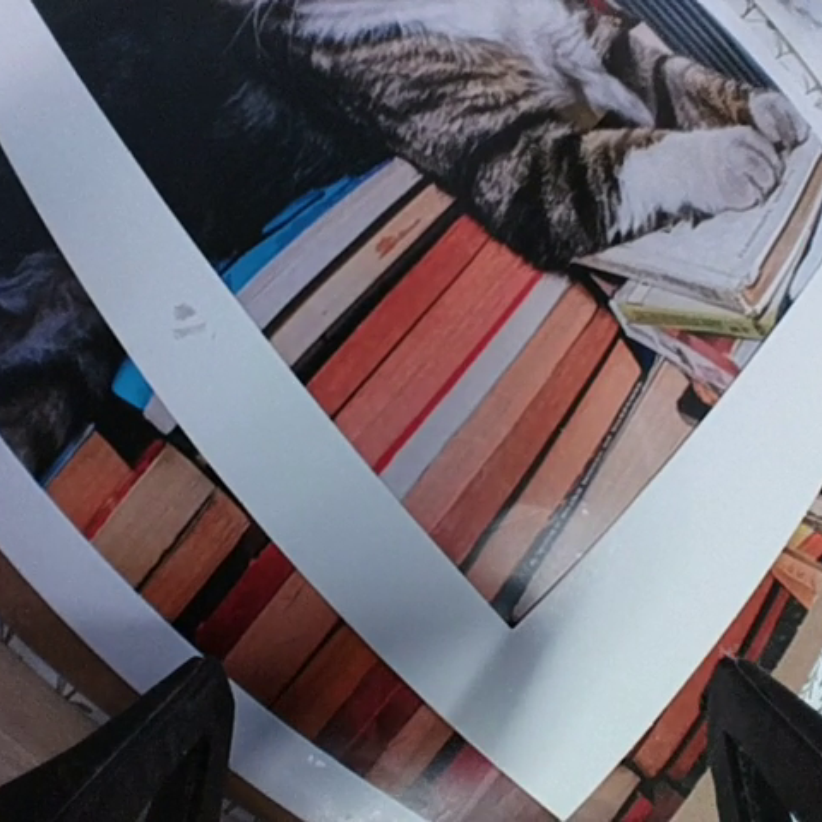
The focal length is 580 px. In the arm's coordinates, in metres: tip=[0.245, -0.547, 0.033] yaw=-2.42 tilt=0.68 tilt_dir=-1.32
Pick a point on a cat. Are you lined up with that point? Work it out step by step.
Cat: pixel (249, 103)
Spot straight below the gripper: (427, 660)
Error right in the image: about -0.046 m
Error up in the image: about 0.127 m
Image right, in the arm's axes = (cos(yaw), sin(yaw)) = (cos(-2.42), sin(-2.42)) = (-0.751, -0.661)
Image up, in the arm's axes = (-sin(yaw), cos(yaw)) = (0.661, -0.751)
Move = error right * image right + error up * image up = -0.046 * (-0.751, -0.661) + 0.127 * (0.661, -0.751) = (0.118, -0.065) m
Goal = tip + move = (0.245, -0.547) + (0.118, -0.065) = (0.363, -0.612) m
Length of the move = sqrt(0.118^2 + (-0.065)^2) = 0.135 m
Lined up (within 0.02 m)? 0.135 >= 0.02, so no
